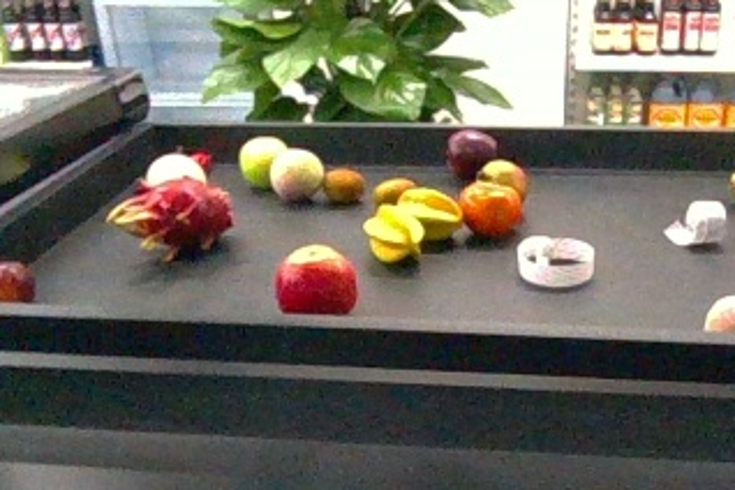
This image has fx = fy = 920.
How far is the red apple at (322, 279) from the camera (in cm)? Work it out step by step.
Physical size ≈ 9.2 cm
Opposite edges: (276, 279), (357, 279)
Apparent size = 357 − 276 = 81 px
Distance = focal length × physical size ÷ apparent size = 920 × 9.2 ÷ 81 = 104.5 cm
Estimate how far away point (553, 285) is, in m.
1.132
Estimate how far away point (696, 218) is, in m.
1.214
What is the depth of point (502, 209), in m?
1.262
